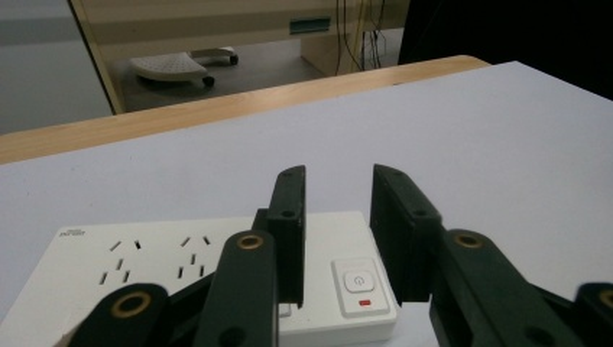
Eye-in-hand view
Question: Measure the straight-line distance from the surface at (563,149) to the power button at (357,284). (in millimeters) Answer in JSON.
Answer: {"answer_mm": 337}

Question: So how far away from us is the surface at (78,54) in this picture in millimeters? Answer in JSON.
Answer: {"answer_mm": 1121}

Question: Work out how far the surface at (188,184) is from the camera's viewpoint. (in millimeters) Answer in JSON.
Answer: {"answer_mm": 287}

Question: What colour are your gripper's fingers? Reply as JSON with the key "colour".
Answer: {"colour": "black"}

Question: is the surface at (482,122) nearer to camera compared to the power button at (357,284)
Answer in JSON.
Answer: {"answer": false}

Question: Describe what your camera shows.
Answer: Two dark gripper fingers reach over a white power strip with sockets and a switch, lying on a pale-topped table with a wooden edge, with furniture and cables in the background.

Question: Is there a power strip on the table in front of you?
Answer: Yes, there is a power strip lying on the table in front of you.

